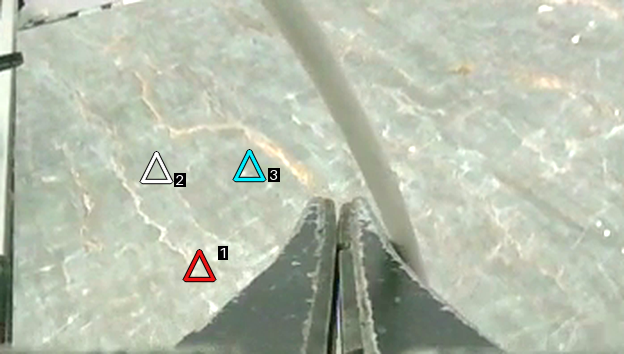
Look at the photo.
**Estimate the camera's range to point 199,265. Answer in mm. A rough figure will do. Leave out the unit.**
406

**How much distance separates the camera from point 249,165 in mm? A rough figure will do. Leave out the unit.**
462

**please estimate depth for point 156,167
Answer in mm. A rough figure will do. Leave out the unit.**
475

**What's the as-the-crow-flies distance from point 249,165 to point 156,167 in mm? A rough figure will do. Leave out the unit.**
59

